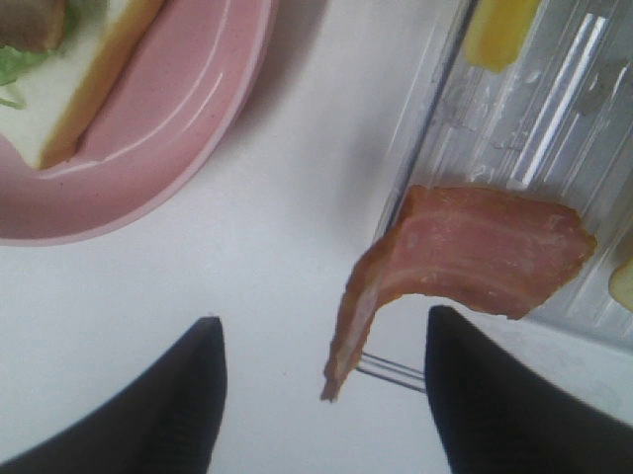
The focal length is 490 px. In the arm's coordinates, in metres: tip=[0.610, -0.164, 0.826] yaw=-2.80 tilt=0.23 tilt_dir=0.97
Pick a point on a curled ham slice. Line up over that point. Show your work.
Curled ham slice: at (475, 258)
Spot straight below the gripper: (351, 206)
Offset right in the image ≈ 0.046 m
Offset up in the image ≈ -0.012 m
Image right, in the arm's axes = (cos(yaw), sin(yaw)) = (cos(-2.80), sin(-2.80)) = (-0.942, -0.335)
Image up, in the arm's axes = (-sin(yaw), cos(yaw)) = (0.335, -0.942)
Move = offset right × image right + offset up × image up = 0.046 × (-0.942, -0.335) + (-0.012) × (0.335, -0.942) = (-0.047, -0.004) m
Target = tip + move = (0.610, -0.164) + (-0.047, -0.004) = (0.563, -0.168) m
Length of the move = √((-0.047)² + (-0.004)²) = 0.047 m
Lined up before moving (within 0.02 m)? 0.047 ≥ 0.02, so no
